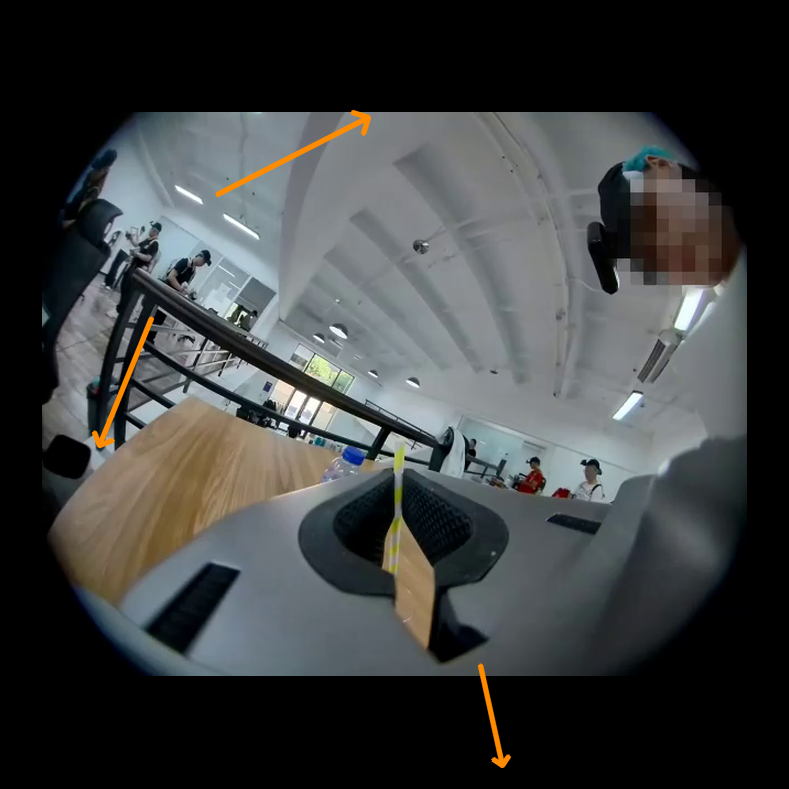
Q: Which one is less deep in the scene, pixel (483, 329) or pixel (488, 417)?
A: Pixel (483, 329)
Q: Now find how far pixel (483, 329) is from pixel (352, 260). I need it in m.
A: 3.62m
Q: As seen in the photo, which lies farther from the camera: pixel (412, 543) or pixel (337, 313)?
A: Pixel (337, 313)
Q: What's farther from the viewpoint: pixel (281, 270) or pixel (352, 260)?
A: Pixel (352, 260)
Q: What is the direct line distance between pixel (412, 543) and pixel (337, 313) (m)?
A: 6.65m
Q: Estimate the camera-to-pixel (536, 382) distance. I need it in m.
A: 4.12m
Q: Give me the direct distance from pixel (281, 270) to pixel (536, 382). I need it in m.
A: 6.67m
